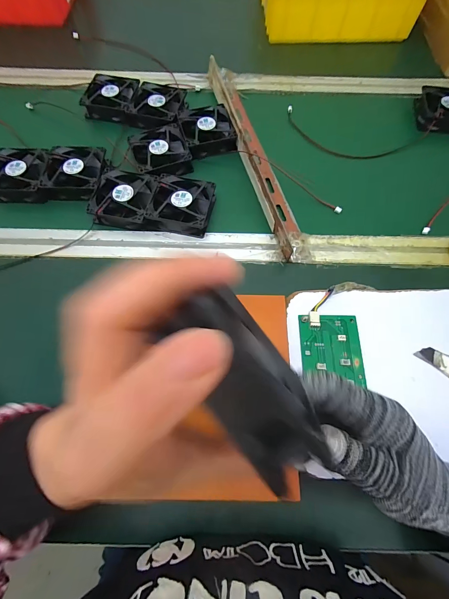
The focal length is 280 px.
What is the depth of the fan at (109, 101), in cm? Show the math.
Opposite edges: (82, 94), (132, 102)
Real size: about 8.2 cm
Size in the image = sqrt((132 - 82)^2 + (102 - 94)^2) = 51 px
Distance from the camera = focal length * real size / size in the image = 280 * 8.2 / 51 = 45.0 cm
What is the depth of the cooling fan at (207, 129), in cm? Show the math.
Opposite edges: (183, 137), (232, 125)
Real size: about 7.9 cm
Size in the image = sqrt((232 - 183)^2 + (137 - 125)^2) = 50 px
Distance from the camera = focal length * real size / size in the image = 280 * 7.9 / 50 = 44.2 cm
